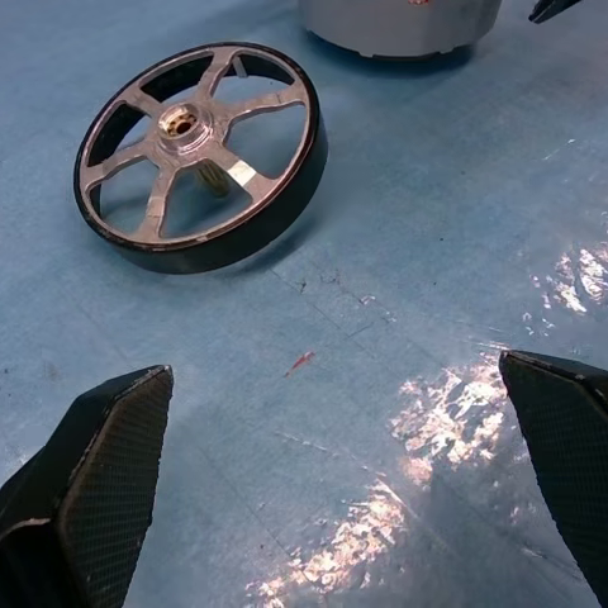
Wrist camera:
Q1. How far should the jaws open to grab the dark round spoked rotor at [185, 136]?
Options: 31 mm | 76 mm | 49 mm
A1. 76 mm

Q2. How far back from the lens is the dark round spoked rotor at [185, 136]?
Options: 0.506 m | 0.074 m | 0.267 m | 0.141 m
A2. 0.141 m

